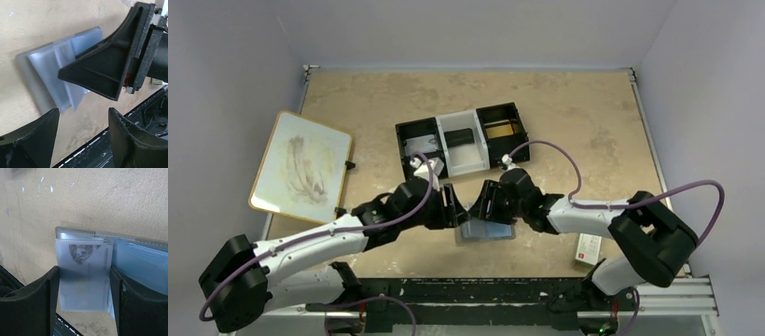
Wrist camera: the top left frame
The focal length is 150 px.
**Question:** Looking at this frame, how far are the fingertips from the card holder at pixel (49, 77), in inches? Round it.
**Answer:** 4 in

